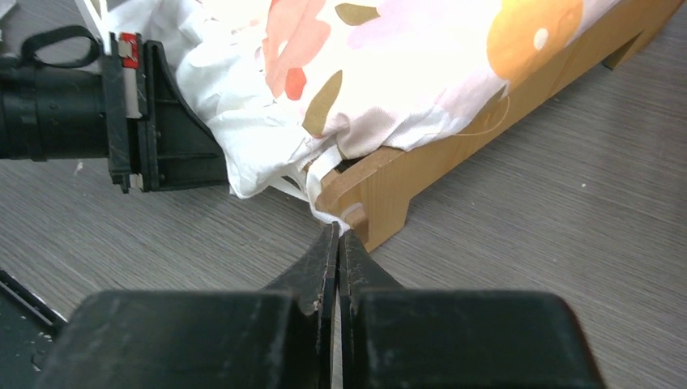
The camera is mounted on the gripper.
Could you estimate how far the spot at (262, 284) is from the camera? I need it in centimetres. Leave out the unit.
26.3

Is the spot at (646, 41) or is the spot at (148, 79) the farther one from the camera?
spot at (646, 41)

Could you tell me how far apart the spot at (503, 136) and the spot at (148, 79) really are? I need it in centimetres. Leave out the unit.
28.0

Camera-to-spot at (430, 109) range? I need it in centimetres. Leave out the unit.
17.2

